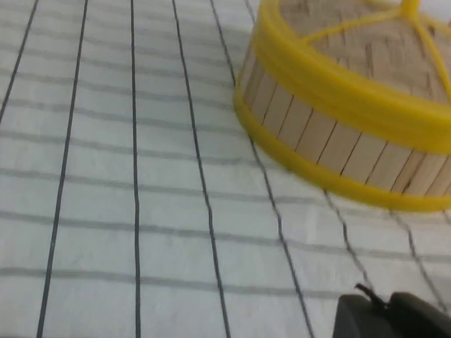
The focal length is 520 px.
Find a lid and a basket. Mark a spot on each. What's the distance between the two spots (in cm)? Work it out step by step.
Lid: at (385, 56), depth ≈ 37.1 cm
Basket: at (339, 143), depth ≈ 37.1 cm
Difference in the image plane ≈ 6.9 cm
Depth difference = 37.1 - 37.1 = 0.0 cm
Distance = √(difference in the image plane² + depth difference²) = √(6.9² + 0.0²) = 6.9 cm
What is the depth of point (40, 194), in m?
0.321
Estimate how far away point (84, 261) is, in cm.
28.9
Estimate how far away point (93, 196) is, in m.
0.330
